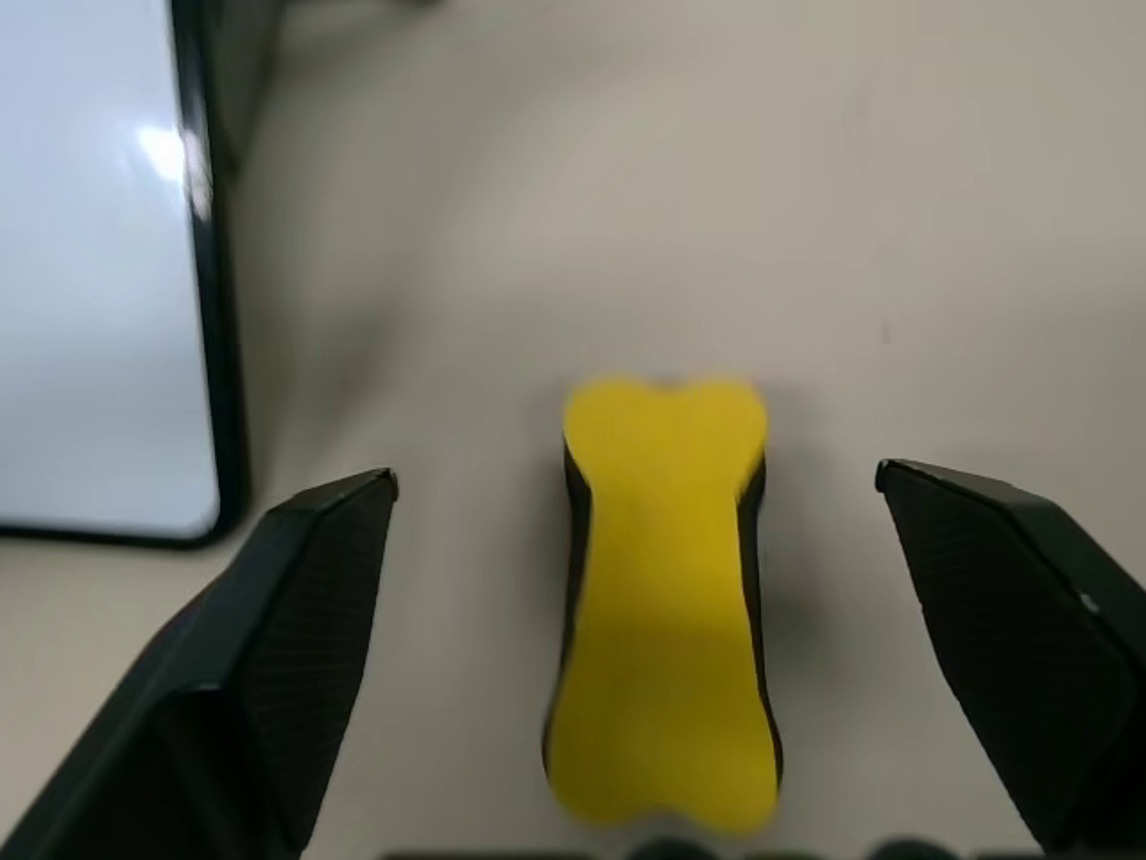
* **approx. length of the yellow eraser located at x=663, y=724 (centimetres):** 6
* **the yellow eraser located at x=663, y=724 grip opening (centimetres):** 3
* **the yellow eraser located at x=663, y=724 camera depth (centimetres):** 10
